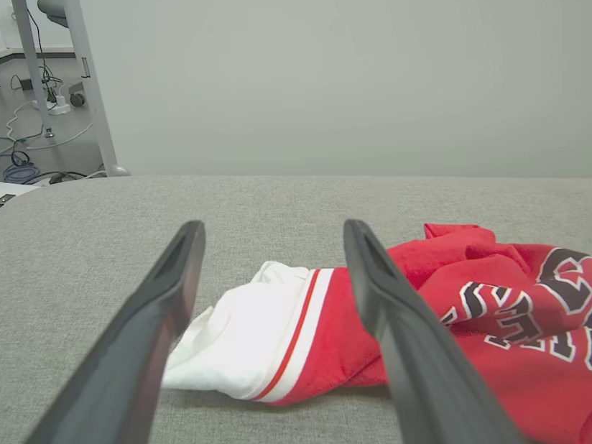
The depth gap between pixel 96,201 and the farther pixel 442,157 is three hundred thirty-three millimetres.
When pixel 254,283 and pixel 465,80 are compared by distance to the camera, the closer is pixel 254,283.
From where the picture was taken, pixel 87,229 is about three hundred thirty-two millimetres away.
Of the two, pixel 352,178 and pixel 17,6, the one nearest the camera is pixel 352,178.
